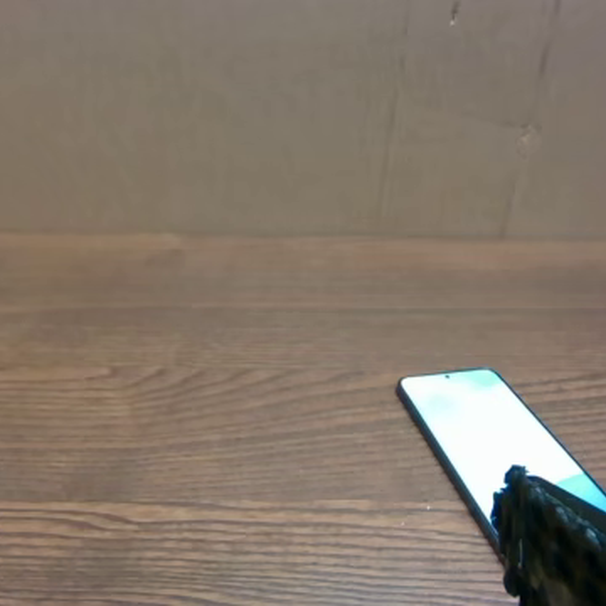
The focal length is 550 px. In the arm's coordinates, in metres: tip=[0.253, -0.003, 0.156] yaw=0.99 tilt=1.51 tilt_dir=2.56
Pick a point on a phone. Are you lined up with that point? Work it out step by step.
Phone: at (487, 435)
Where the gripper would land, going straight down: below the image
Error right in the image: about 0.153 m
Error up in the image: about 0.184 m
Image right, in the arm's axes = (cos(yaw), sin(yaw)) = (cos(0.99), sin(0.99)) = (0.549, 0.836)
Image up, in the arm's axes = (-sin(yaw), cos(yaw)) = (-0.836, 0.549)
Move = error right * image right + error up * image up = 0.153 * (0.549, 0.836) + 0.184 * (-0.836, 0.549) = (-0.070, 0.229) m
Goal = tip + move = (0.253, -0.003) + (-0.070, 0.229) = (0.183, 0.226) m
Distance to move = sqrt((-0.070)^2 + 0.229^2) = 0.239 m
Lined up (within 0.02 m)? 0.239 >= 0.02, so no
